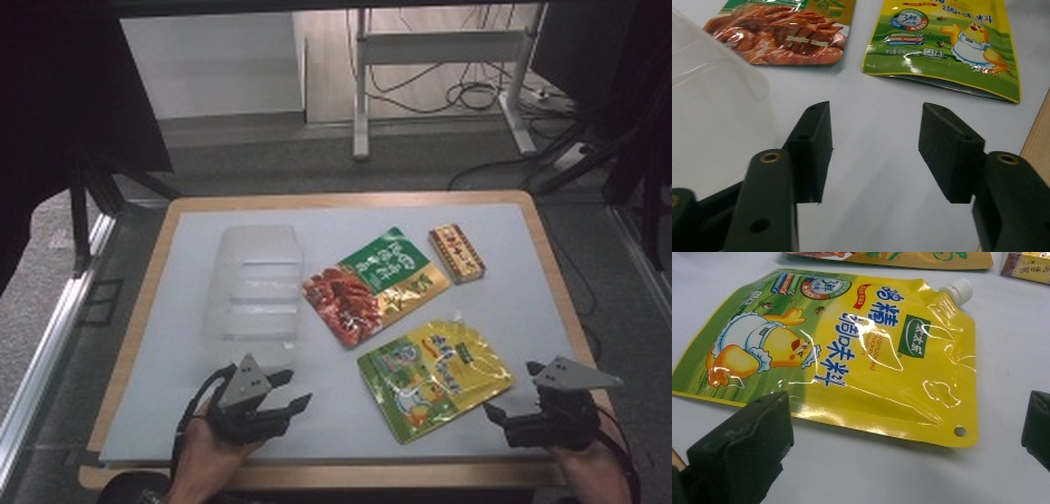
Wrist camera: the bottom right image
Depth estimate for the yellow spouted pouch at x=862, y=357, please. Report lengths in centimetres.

16.0 cm

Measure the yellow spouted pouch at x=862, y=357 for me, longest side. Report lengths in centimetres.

20.1 cm

